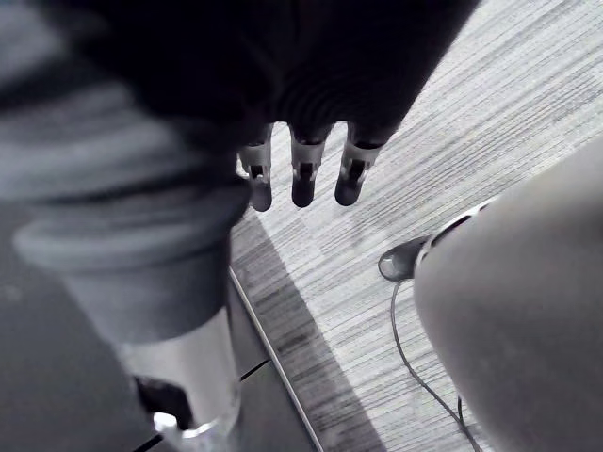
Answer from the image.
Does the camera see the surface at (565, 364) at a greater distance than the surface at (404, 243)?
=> No
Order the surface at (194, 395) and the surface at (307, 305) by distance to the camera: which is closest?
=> The surface at (194, 395)
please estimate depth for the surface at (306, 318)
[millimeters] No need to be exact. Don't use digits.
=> Five hundred ninety-four millimetres
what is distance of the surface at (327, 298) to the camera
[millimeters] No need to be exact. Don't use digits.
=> Five hundred eighty-one millimetres
